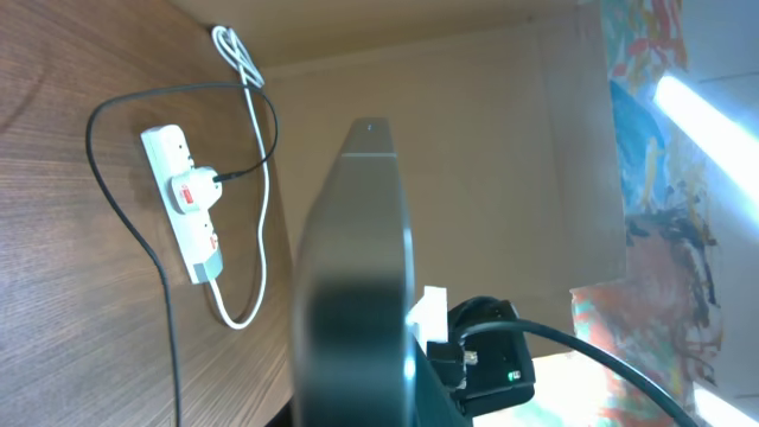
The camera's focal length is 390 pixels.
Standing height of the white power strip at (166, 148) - 0.026 m
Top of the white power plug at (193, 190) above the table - 0.059 m
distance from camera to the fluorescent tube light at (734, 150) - 2.132 m
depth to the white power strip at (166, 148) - 0.455 m
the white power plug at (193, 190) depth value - 0.456 m
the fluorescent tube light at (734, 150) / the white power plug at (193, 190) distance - 2.791 m
